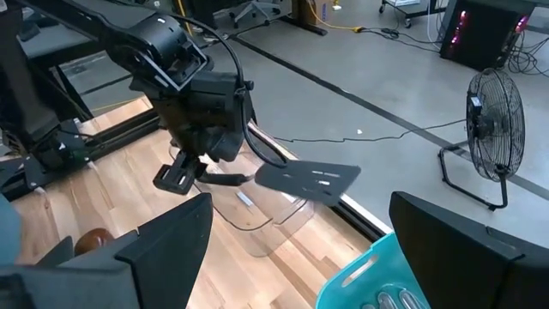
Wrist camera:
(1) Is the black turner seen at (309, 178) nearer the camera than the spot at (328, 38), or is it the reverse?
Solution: the black turner seen at (309, 178)
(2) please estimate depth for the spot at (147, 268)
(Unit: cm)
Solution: 6.2cm
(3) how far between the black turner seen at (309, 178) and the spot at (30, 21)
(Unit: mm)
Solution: 1089mm
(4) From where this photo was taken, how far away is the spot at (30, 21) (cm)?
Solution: 89.8cm
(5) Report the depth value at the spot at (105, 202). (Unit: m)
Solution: 0.564m
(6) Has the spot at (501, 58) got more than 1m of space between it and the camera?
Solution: yes
